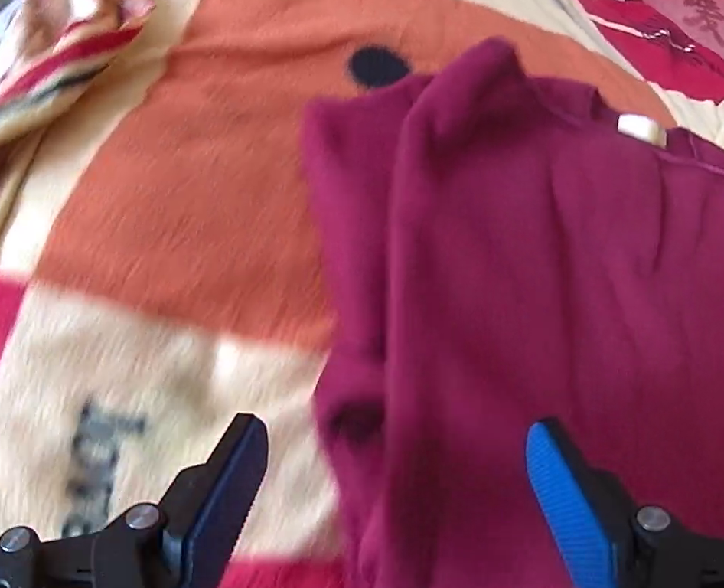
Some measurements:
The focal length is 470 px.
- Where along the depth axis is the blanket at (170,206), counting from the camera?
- 17.7 cm.
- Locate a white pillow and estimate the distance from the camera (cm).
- Not visible.
